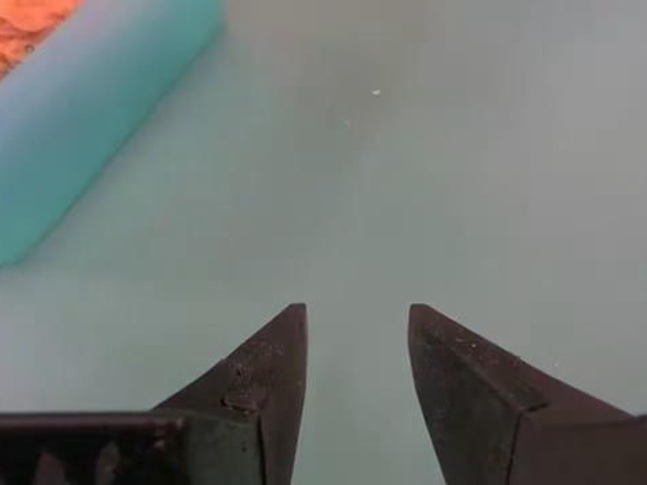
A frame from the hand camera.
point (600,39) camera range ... 9.8 inches.
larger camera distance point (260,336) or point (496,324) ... Point (496,324).
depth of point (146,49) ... 7.0 inches.
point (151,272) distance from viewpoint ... 6.9 inches.
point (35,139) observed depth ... 5.7 inches.
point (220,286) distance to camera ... 6.9 inches.
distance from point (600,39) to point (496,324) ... 7.3 inches.
